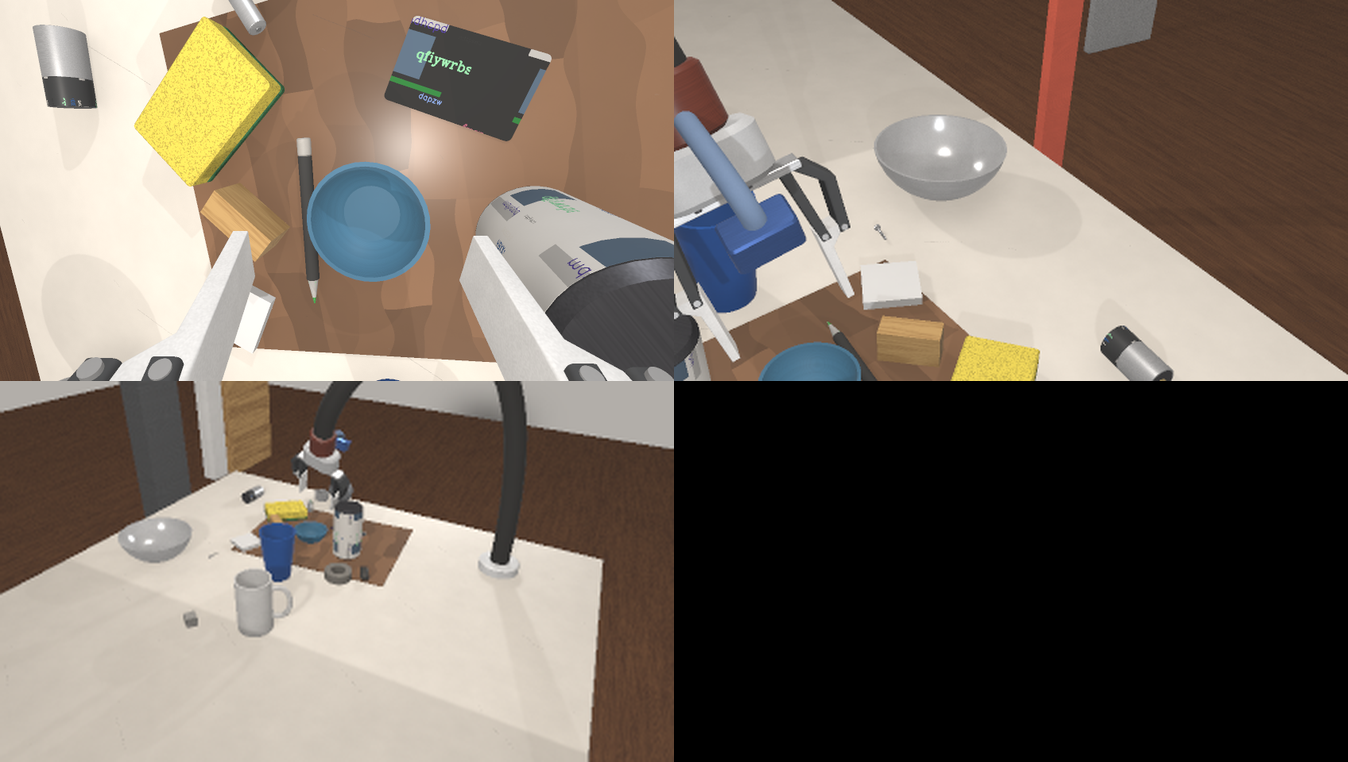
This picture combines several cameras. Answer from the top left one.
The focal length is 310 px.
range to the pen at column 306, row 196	8.9 in
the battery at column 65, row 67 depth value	9.6 in
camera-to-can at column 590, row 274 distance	3.6 in
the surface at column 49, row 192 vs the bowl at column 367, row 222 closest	The bowl at column 367, row 222
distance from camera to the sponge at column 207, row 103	8.5 in
